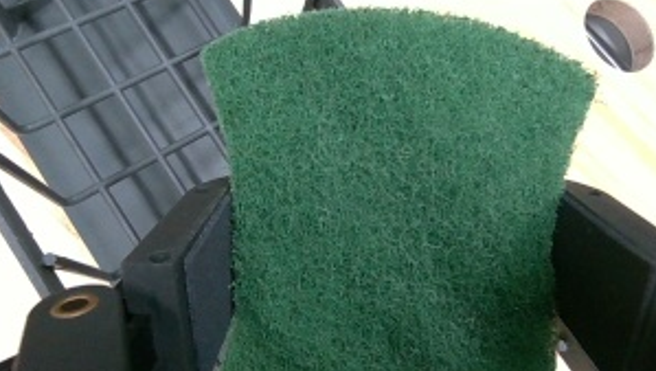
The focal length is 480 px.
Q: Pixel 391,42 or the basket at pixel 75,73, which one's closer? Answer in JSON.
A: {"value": "pixel 391,42"}
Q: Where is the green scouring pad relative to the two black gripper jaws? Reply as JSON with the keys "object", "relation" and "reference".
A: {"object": "green scouring pad", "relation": "between", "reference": "two black gripper jaws"}
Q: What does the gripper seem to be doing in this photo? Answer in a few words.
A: Gripping a green scouring pad
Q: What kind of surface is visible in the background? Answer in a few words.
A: A light wooden surface
